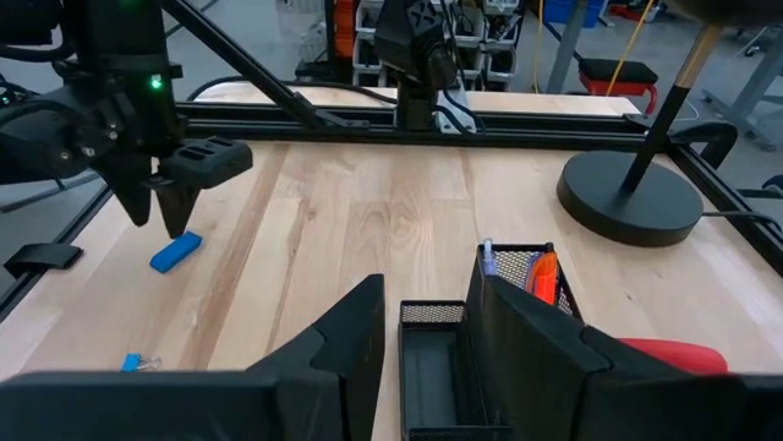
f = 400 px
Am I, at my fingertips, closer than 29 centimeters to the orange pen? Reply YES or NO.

YES

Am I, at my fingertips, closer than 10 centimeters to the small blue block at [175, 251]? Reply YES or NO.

NO

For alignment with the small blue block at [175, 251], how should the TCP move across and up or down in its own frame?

left: 22.4 centimeters and down: 10.7 centimeters

